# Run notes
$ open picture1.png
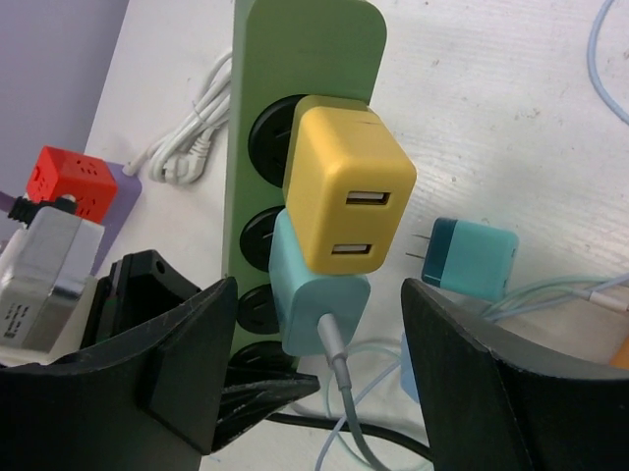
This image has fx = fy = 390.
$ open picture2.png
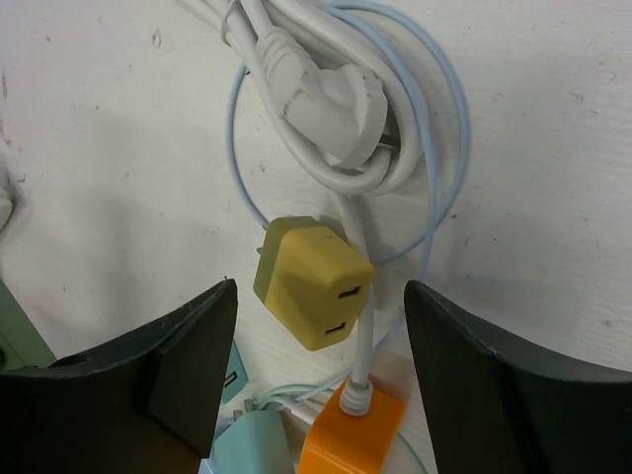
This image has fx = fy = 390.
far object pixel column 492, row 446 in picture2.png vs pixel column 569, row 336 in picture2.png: pixel column 569, row 336 in picture2.png
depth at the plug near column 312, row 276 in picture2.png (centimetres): 14.8
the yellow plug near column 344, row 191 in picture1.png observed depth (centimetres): 9.8
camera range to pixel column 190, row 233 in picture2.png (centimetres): 22.7
